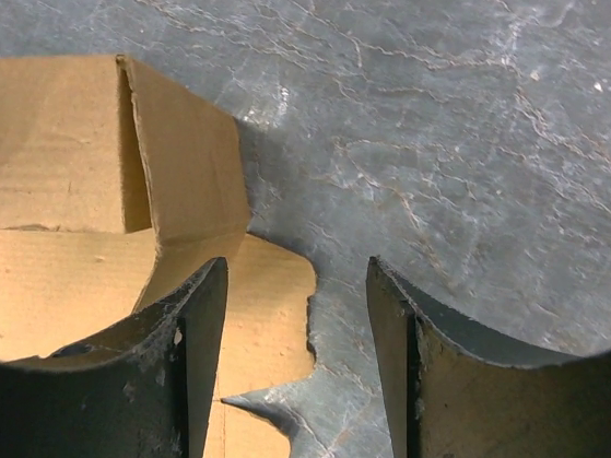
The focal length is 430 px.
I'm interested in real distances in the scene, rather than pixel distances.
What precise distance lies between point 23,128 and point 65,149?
0.014m

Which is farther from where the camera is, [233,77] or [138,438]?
[233,77]

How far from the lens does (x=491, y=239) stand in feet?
0.619

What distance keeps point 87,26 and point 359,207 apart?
0.161 metres

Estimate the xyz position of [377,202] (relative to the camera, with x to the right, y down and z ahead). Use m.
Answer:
(0.033, -0.012, 0.194)

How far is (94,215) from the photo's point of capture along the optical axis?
0.395 feet

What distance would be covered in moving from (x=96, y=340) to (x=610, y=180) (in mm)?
200

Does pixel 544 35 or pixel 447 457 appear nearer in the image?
pixel 447 457

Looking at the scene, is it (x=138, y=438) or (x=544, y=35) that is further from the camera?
(x=544, y=35)

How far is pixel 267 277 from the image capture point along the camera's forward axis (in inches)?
7.98

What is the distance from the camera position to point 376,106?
190 mm

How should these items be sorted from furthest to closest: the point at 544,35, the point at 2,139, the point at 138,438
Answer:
the point at 544,35, the point at 2,139, the point at 138,438

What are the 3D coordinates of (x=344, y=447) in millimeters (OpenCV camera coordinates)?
(19, 105, 208)

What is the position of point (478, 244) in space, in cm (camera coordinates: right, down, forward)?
(7.6, 0.7, 19.0)

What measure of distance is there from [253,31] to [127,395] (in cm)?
17.6

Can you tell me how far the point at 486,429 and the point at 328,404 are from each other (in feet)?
0.524

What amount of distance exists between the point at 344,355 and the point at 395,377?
102 mm

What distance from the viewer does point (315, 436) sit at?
8.24 inches

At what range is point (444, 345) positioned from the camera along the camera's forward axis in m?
0.076

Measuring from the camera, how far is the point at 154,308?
100 millimetres

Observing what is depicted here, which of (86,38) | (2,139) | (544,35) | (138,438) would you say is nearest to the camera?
(138,438)

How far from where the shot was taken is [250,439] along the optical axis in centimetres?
21.2

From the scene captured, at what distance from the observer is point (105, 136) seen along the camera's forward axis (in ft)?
0.382
